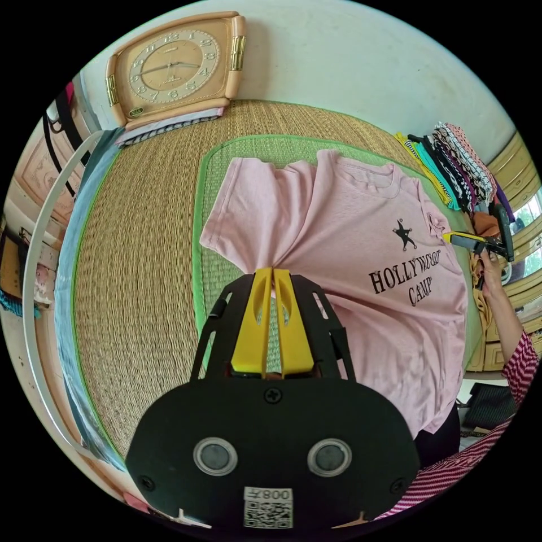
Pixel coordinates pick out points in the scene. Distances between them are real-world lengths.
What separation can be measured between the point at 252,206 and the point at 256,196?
1.9cm

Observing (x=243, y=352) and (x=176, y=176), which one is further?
(x=176, y=176)

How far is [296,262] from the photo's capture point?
0.21 metres

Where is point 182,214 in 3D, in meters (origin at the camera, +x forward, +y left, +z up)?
(0.193, 0.129, 0.088)

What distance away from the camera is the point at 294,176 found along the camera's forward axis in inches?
8.86

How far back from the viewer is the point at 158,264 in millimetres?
174

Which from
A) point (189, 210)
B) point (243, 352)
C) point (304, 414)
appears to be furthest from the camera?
point (189, 210)

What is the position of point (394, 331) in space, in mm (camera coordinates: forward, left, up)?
(197, -188, -86)

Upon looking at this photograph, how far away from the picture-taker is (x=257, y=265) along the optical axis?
19.5cm

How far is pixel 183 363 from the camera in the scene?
0.15 meters

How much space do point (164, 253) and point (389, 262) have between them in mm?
347

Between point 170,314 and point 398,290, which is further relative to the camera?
point 398,290

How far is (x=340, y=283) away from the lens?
0.21m

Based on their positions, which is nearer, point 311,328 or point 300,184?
point 311,328

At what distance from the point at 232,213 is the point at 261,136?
0.696 feet

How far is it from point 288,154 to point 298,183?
9.2 cm

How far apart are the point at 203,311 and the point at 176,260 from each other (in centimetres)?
7.5

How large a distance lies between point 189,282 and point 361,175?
14.53 inches

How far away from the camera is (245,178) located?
8.58 inches

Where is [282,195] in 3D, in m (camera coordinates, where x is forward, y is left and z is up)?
(0.214, -0.012, 0.118)

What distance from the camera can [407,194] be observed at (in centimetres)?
27.6

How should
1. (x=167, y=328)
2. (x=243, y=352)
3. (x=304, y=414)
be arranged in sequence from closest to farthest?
(x=304, y=414), (x=243, y=352), (x=167, y=328)

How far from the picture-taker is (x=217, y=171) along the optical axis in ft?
0.72
